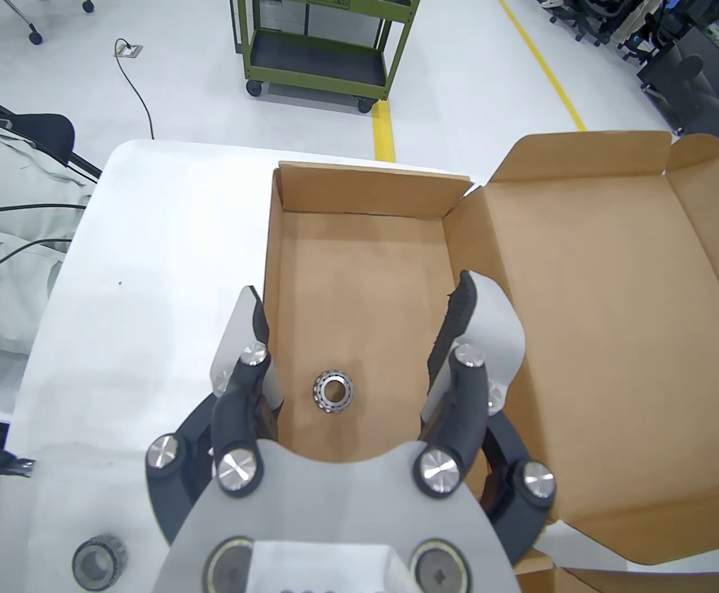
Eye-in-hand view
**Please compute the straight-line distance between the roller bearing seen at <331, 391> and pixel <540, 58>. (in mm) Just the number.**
2764

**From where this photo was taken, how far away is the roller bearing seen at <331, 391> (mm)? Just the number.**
245

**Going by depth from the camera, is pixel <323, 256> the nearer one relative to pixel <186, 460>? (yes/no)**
No.

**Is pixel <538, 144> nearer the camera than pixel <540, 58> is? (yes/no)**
Yes.

